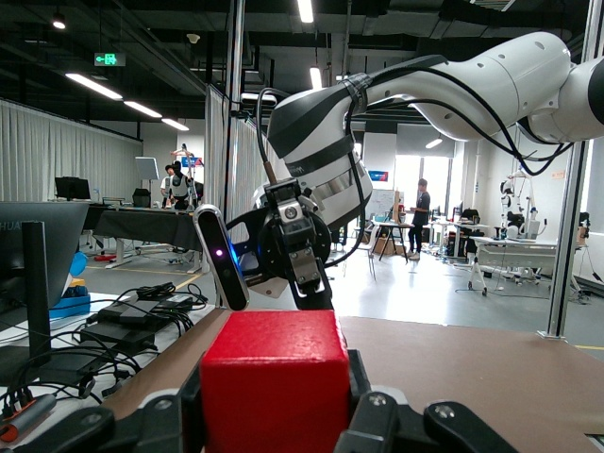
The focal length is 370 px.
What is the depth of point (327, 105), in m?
0.431
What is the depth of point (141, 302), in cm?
117.5
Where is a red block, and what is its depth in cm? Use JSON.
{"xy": [276, 382], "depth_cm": 12.1}
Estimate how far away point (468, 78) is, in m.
0.464
